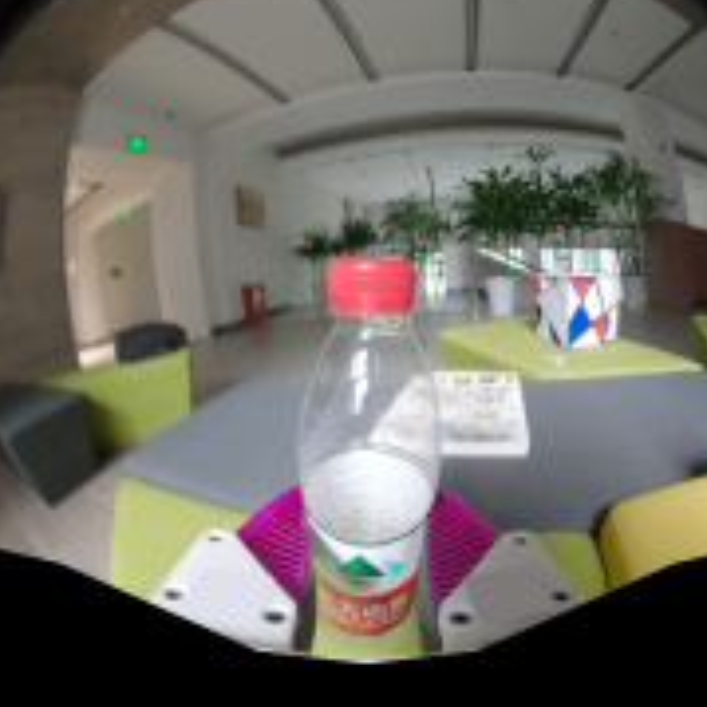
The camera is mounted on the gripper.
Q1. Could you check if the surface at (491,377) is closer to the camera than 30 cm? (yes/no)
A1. no

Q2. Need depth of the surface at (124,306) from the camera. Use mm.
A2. about 6692 mm

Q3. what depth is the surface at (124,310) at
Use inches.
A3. about 264.7 in

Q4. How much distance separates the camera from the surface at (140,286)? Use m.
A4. about 6.592 m

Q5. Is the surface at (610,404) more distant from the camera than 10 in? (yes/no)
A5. yes

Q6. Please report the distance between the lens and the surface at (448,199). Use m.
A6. about 9.104 m

